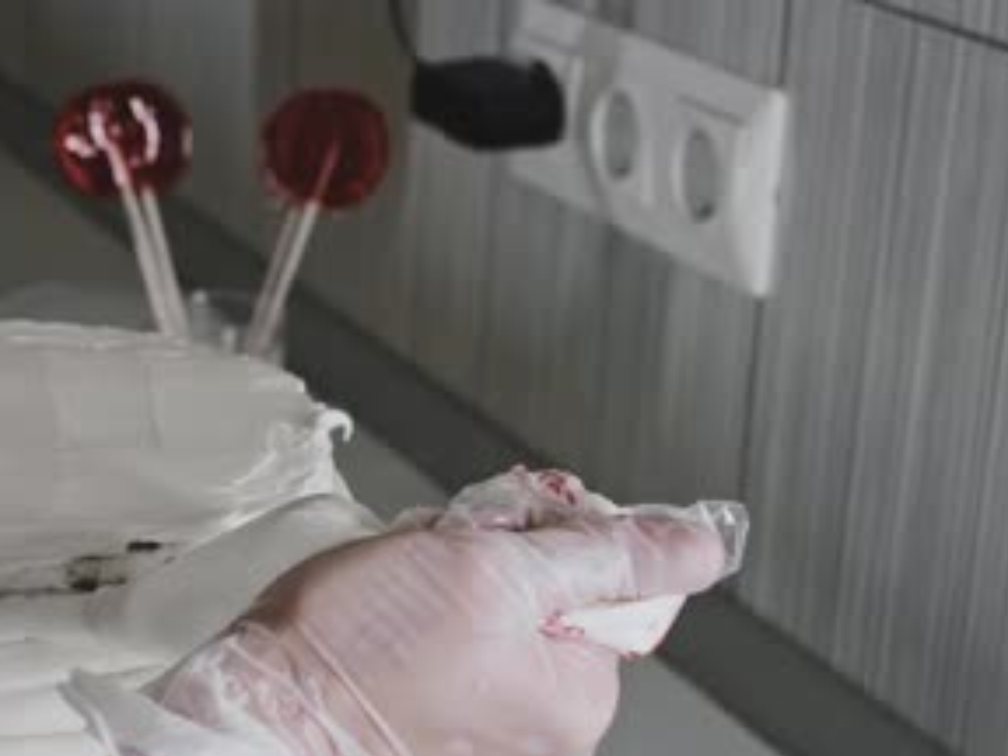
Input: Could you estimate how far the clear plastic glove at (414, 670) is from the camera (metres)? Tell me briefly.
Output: Roughly 1.17m from the viewpoint.
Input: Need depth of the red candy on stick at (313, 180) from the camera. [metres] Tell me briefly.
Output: Somewhere near 1.64m.
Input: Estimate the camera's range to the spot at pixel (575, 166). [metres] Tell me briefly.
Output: Roughly 1.66m from the viewpoint.
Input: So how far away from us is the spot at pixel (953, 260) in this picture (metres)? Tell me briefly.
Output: The depth is 1.44m.
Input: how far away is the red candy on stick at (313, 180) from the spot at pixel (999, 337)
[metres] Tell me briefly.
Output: Best guess: 0.32m.
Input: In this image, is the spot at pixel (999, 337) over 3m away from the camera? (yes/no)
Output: No.
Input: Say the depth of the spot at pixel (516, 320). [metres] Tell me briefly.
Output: The camera is 1.73m from the spot at pixel (516, 320).
